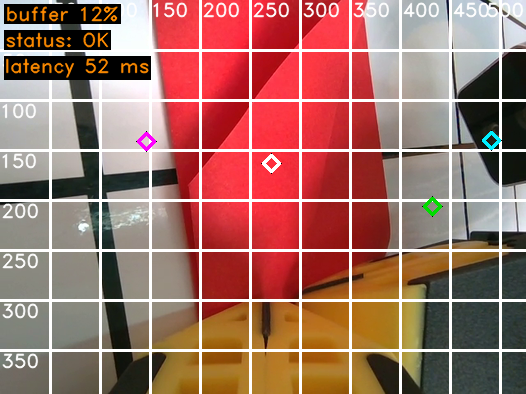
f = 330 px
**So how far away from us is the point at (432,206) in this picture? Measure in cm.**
About 16.9 cm.

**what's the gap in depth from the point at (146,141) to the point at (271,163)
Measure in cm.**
2.1 cm.

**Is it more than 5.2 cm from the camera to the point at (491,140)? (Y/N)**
Y.

